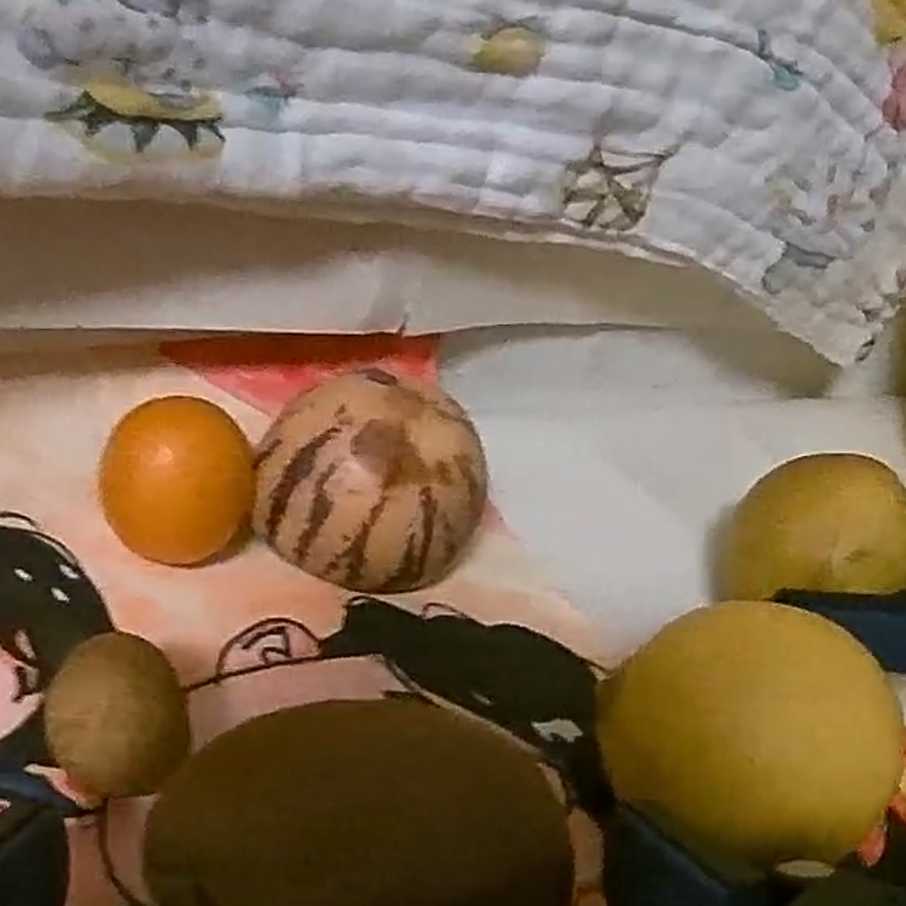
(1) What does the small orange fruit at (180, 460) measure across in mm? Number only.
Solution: 33
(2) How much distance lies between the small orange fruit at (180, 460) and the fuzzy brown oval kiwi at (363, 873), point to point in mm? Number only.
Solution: 109
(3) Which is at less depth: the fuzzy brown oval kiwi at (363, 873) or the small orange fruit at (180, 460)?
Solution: fuzzy brown oval kiwi
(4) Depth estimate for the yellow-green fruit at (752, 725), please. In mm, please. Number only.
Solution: 176
